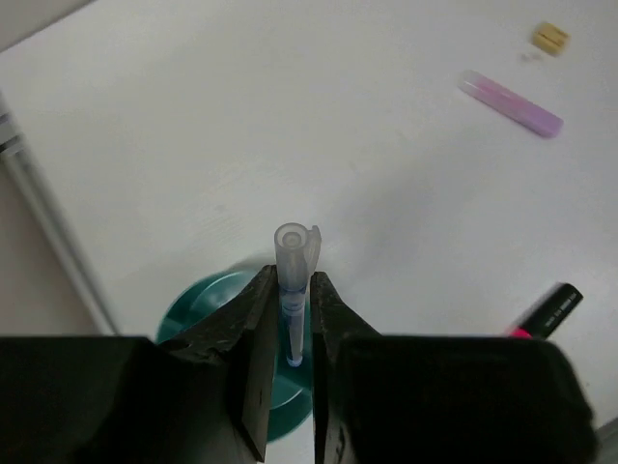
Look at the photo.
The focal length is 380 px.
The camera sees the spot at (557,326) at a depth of 40.1 cm.
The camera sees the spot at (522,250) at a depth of 41.6 cm.
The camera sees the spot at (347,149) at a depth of 42.3 cm.
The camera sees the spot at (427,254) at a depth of 41.6 cm.
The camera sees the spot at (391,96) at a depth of 42.6 cm.
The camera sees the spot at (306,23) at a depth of 43.1 cm.
